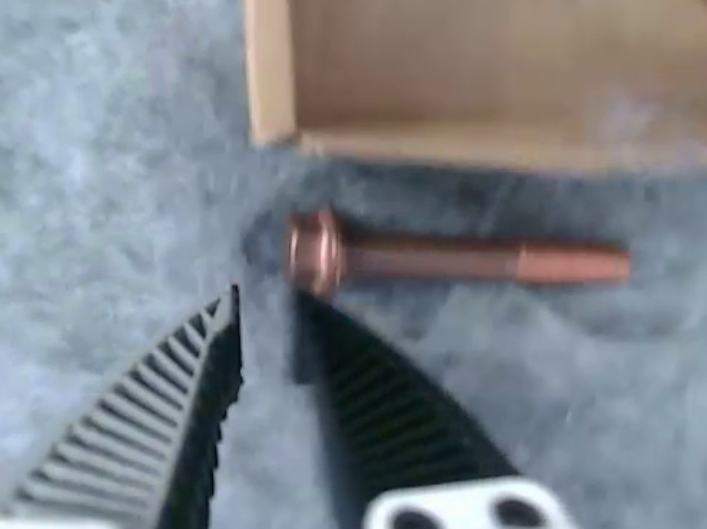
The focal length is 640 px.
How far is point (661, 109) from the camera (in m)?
0.126
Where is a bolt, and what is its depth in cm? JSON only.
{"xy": [452, 265], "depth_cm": 12.5}
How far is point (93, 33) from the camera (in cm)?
11.8
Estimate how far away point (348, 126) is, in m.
0.117
